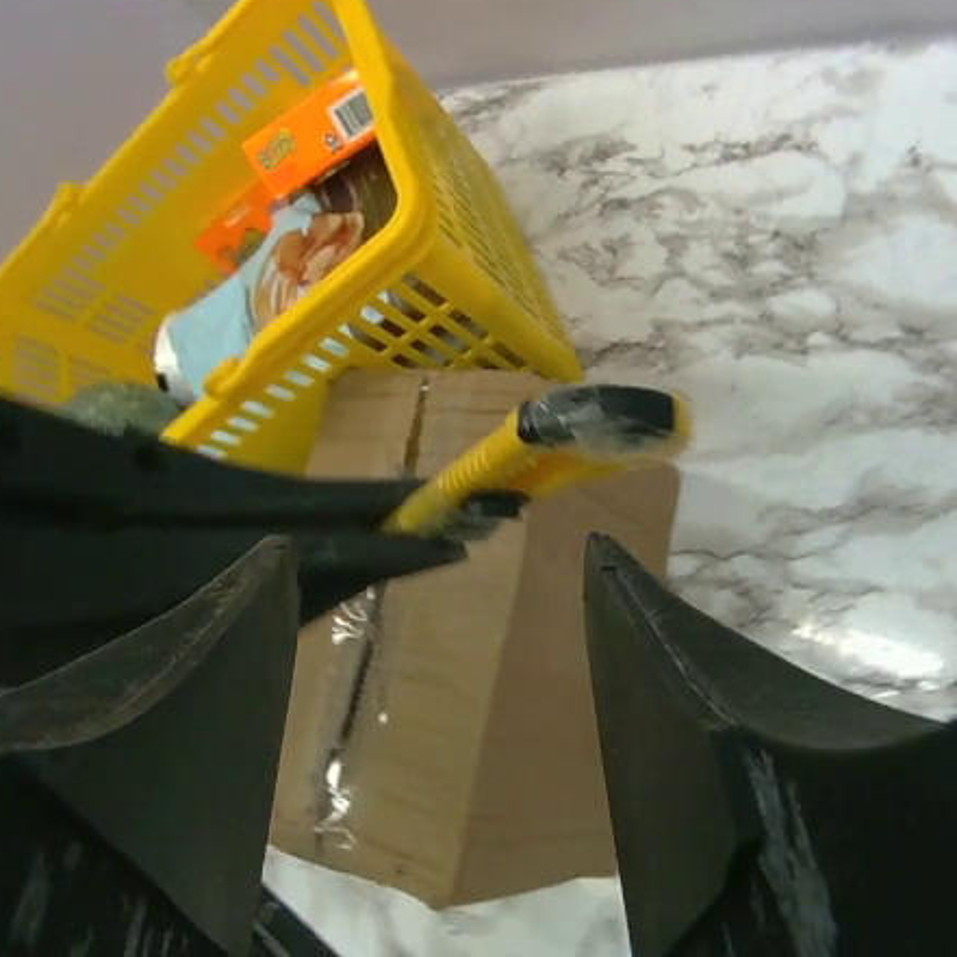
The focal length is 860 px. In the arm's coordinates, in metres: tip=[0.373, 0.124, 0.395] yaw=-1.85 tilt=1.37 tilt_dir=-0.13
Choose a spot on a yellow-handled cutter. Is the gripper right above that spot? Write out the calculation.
Yellow-handled cutter: at (573, 435)
Going straight down, the gripper lands at: (910, 743)
Error right in the picture ≈ 0.020 m (measured in the arm's xy plane; from this camera angle, the point appears left of the landing spot)
Error up in the picture ≈ 0.022 m
Picture right, in the arm's axes = (cos(yaw), sin(yaw)) = (cos(-1.85), sin(-1.85)) = (-0.276, -0.961)
Picture up, in the arm's axes = (-sin(yaw), cos(yaw)) = (0.961, -0.276)
Move = error right × picture right + error up × picture up = 0.020 × (-0.276, -0.961) + 0.022 × (0.961, -0.276) = (0.016, -0.025) m
New position = tip + move = (0.373, 0.124) + (0.016, -0.025) = (0.389, 0.099) m
Length of the move = √(0.016² + (-0.025)²) = 0.030 m
Lined up (within 0.02 m)? 0.030 ≥ 0.02, so no
